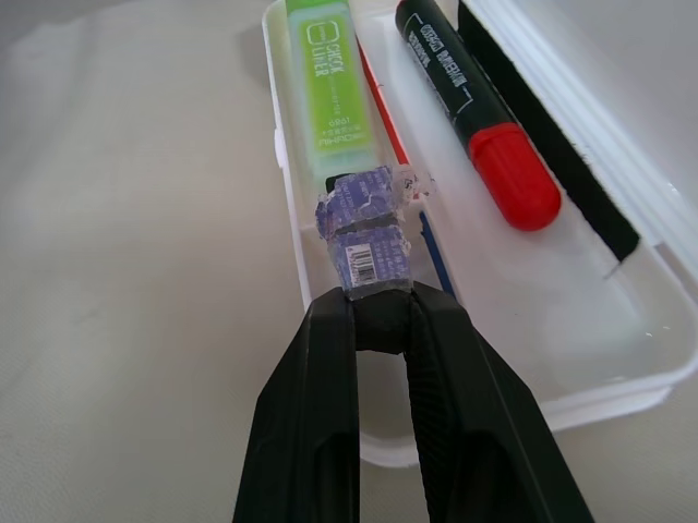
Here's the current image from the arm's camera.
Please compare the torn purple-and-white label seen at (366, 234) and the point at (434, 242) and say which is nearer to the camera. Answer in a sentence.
It looks like the torn purple-and-white label seen at (366, 234) is nearer.

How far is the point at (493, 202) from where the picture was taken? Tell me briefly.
14.2 cm or so.

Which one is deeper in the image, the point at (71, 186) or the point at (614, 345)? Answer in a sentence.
The point at (71, 186) is more distant.

